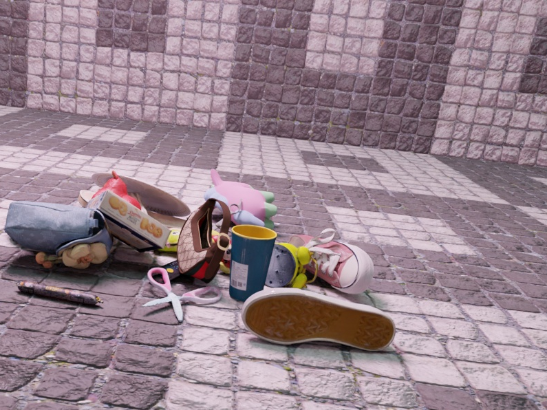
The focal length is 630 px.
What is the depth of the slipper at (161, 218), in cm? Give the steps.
Edges: (78, 195), (184, 221)
True span across the line of sight: about 24.2 cm
Apparent span = sqrt((184 - 78)^2 + (221 - 195)^2) = 109 px
Depth = focal length * true span / apparent span = 630 * 24.2 / 109 = 139.9 cm
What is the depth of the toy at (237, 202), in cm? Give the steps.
Edges: (203, 195), (274, 224)
True span across the line of sight: about 18.5 cm
Apparent span = sqrt((274 - 203)^2 + (224 - 195)^2) = 77 px
Depth = focal length * true span / apparent span = 630 * 18.5 / 77 = 151.4 cm
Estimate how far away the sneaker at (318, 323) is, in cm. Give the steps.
Edges: (241, 312), (394, 324)
True span across the line of sight: about 23.7 cm
Apparent span = sqrt((394 - 241)^2 + (324 - 312)^2) = 153 px
Depth = focal length * true span / apparent span = 630 * 23.7 / 153 = 97.6 cm
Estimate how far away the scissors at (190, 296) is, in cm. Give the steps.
Edges: (147, 271), (220, 299)
True span across the line of sight: about 13.2 cm
Apparent span = sqrt((220 - 147)^2 + (299 - 271)^2) = 78 px
Depth = focal length * true span / apparent span = 630 * 13.2 / 78 = 106.6 cm
